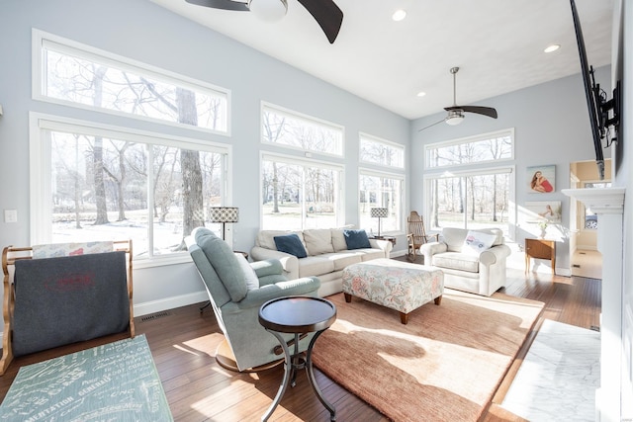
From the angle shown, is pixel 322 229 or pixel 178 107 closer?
pixel 178 107

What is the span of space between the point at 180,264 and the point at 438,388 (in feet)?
10.2

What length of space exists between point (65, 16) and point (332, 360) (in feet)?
13.9

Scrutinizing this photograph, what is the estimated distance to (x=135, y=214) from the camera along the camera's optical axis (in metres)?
3.23

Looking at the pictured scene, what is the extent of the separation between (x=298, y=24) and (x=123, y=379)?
4.22 metres

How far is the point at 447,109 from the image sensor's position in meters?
4.26

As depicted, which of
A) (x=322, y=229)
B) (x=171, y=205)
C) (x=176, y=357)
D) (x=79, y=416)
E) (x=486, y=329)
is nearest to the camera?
(x=79, y=416)

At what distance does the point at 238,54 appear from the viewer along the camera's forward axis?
3963 mm

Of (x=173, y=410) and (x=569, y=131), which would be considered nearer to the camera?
(x=173, y=410)

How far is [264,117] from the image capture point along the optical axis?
4410 millimetres

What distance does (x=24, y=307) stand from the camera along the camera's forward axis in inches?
88.7

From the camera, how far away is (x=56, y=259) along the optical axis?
2.41m

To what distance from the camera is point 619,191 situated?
53.4 inches

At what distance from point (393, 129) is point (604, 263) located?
5.78 metres

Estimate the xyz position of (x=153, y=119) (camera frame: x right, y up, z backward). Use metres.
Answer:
(-2.00, 1.13, -3.22)

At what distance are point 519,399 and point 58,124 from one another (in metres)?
4.64

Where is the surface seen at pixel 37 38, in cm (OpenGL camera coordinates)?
(-270, 167, -254)

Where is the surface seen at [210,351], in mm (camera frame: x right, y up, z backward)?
(-952, -1258, -2352)

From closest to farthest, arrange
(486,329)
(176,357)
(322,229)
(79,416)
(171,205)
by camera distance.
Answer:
(79,416), (176,357), (486,329), (171,205), (322,229)

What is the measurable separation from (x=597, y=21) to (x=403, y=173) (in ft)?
13.7

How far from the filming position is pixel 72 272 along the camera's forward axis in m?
2.46

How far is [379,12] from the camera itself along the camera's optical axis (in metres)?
3.27

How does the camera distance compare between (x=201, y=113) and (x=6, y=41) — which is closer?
(x=6, y=41)
